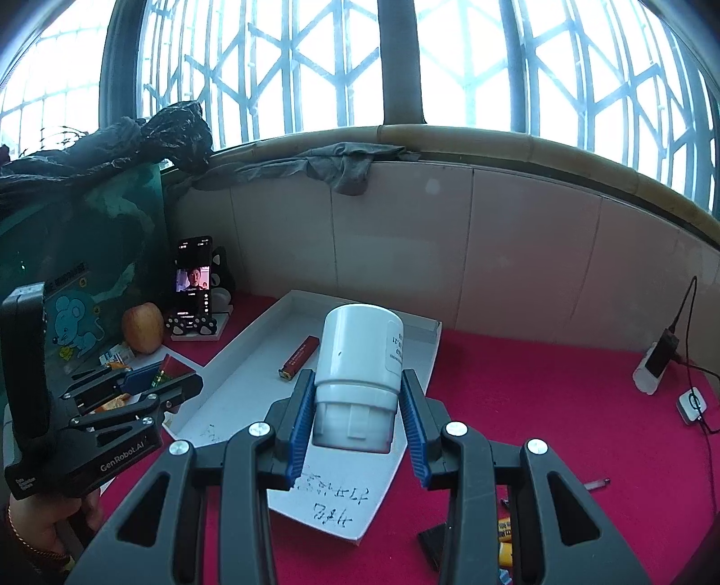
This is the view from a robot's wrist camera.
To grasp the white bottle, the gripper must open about 0.034 meters.
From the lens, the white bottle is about 0.102 meters away.
